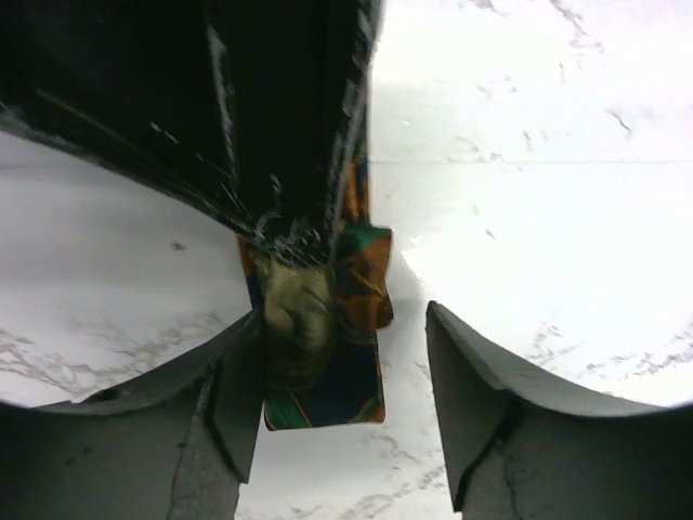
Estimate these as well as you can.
If I'm looking through this camera, how far away is the worktop seen at (563, 217), in inches? 6.2 in
From this vantage point, how far off is pixel (677, 208), in inches? 6.4 in
what is distance of pixel (367, 303) to the camera
(Unit: inches) 4.9 in
Would you say pixel (474, 172) is behind pixel (222, 434), depth-wise, from the camera's view? Yes
Pick the nearer of pixel (125, 200) and pixel (265, 73). Pixel (265, 73)
distance from camera to pixel (242, 257), in inches? 5.2 in
